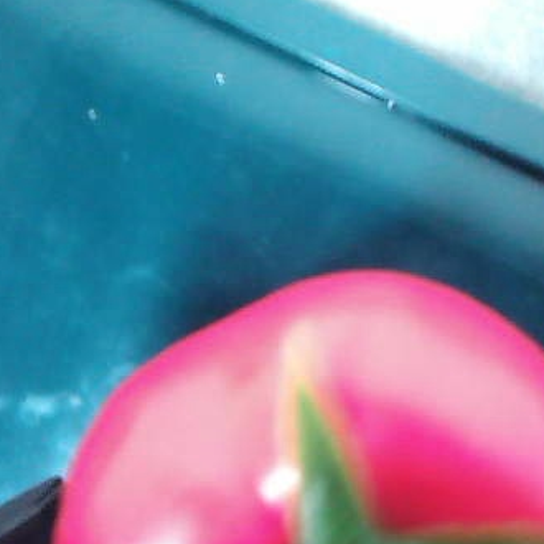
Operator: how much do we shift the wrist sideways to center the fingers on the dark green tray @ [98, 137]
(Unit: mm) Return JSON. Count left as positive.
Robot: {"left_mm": 47}
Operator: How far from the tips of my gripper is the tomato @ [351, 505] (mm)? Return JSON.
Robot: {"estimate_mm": 49}
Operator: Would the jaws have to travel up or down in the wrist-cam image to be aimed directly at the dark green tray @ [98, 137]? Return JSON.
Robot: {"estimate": "up"}
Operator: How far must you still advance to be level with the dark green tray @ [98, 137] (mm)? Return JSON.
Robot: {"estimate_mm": 39}
